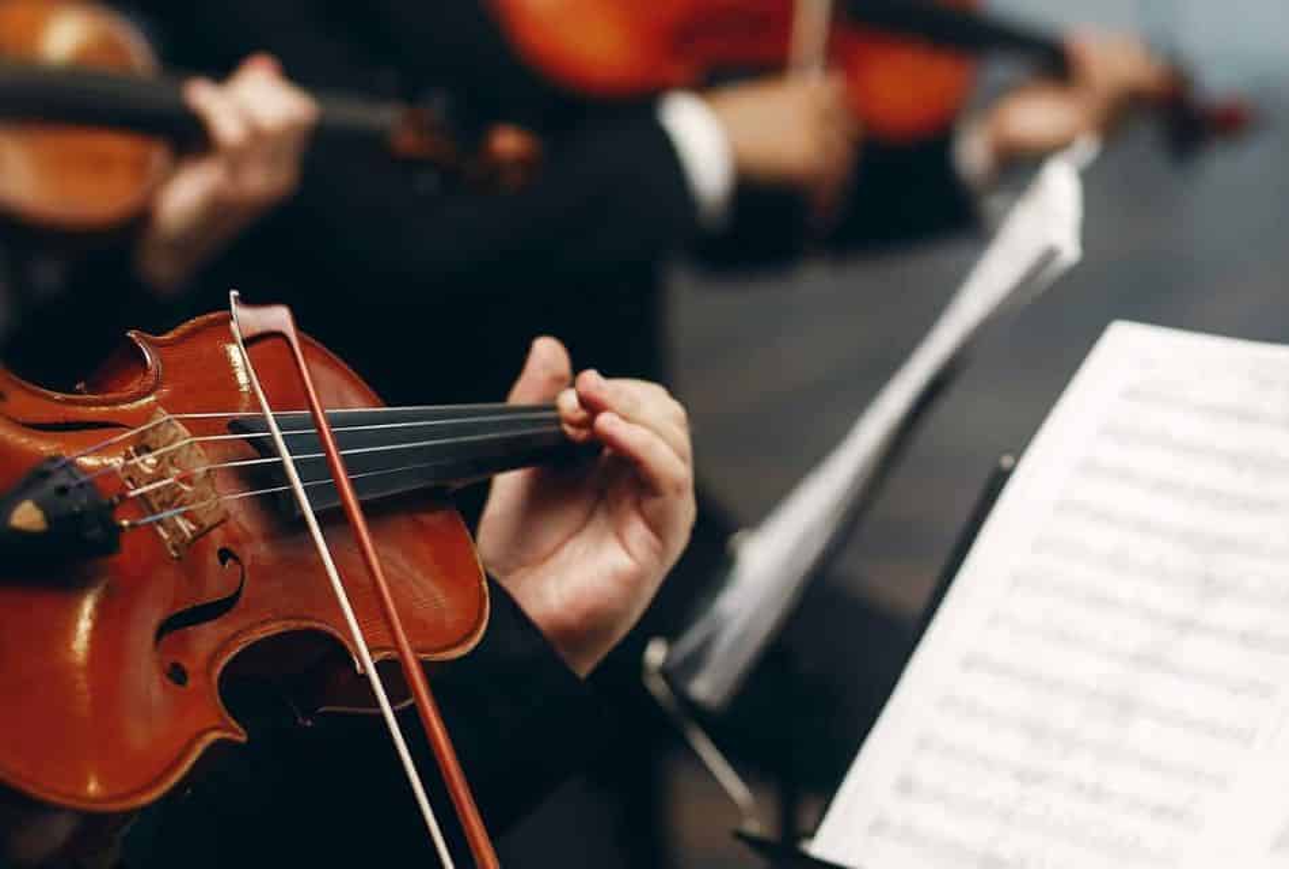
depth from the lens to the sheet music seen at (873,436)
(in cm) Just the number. 86
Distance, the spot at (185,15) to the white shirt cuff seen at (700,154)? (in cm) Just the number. 32
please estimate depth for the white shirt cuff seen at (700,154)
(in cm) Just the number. 138
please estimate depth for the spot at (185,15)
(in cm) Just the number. 133
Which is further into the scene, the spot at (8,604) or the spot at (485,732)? spot at (485,732)
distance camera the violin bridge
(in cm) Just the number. 68
